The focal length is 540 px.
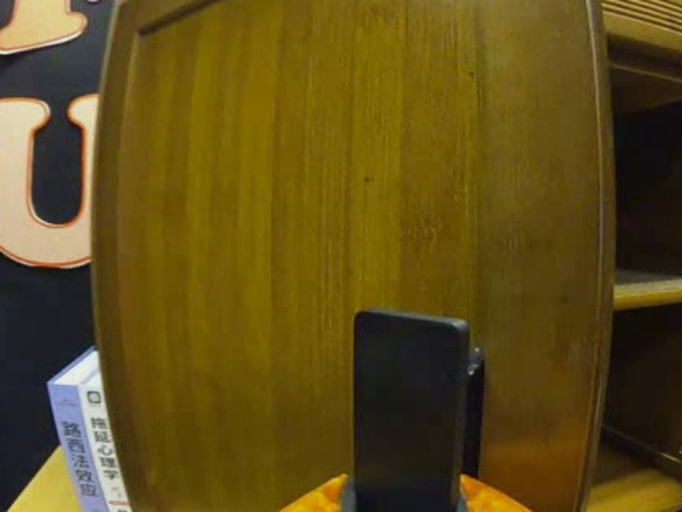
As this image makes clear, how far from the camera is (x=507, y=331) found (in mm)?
136

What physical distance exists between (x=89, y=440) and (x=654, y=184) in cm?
68.4

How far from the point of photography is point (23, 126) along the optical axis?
721 mm

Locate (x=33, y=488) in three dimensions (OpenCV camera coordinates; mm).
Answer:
(-434, 367, 579)

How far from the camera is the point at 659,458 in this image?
0.50m

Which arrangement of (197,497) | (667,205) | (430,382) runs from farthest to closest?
1. (667,205)
2. (197,497)
3. (430,382)

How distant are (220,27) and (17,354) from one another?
83.3 cm

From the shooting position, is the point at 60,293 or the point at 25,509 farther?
the point at 60,293

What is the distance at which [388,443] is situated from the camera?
0.12m

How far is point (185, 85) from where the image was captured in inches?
9.22

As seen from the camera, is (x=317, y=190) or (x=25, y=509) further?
(x=25, y=509)

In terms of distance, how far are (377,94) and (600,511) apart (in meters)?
0.53

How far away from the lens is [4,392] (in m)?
0.80

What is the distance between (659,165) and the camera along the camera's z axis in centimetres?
50.0

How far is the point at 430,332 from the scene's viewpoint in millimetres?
109

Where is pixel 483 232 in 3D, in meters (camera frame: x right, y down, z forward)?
(0.039, -0.007, 0.140)

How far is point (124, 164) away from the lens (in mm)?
280

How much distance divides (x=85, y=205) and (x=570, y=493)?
0.80 meters

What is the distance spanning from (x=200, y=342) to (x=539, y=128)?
0.18 meters

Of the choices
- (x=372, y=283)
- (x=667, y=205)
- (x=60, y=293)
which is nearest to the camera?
(x=372, y=283)

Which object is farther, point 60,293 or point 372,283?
point 60,293

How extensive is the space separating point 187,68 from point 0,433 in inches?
37.56

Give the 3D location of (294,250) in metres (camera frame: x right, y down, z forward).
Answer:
(-0.017, -0.002, 0.187)
